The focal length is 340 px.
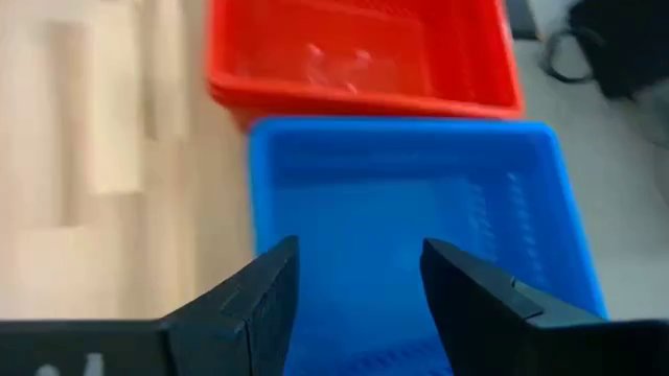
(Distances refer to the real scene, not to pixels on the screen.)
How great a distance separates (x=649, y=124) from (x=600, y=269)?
1.047 metres

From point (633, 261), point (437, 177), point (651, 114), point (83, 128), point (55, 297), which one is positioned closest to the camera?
point (437, 177)

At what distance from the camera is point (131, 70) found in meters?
0.335

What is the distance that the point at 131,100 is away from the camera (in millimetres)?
328

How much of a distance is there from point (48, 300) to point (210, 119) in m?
0.207

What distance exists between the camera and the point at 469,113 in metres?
0.173

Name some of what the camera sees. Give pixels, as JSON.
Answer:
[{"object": "blue basket", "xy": [419, 198]}, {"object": "red basket", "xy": [360, 52]}]

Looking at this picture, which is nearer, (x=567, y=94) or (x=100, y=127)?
(x=100, y=127)

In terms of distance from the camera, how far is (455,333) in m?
0.083

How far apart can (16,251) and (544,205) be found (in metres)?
0.382

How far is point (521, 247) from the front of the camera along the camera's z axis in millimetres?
183

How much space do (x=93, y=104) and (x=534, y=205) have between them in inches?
14.64

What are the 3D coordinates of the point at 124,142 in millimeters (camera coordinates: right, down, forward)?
(-196, -45, 317)

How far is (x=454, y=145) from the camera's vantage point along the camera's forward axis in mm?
173

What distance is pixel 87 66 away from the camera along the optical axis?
0.323m

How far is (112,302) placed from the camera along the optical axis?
283 millimetres

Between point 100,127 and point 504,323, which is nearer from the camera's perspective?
point 504,323

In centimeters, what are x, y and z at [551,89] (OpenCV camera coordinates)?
(116.2, -53.5, 178.1)
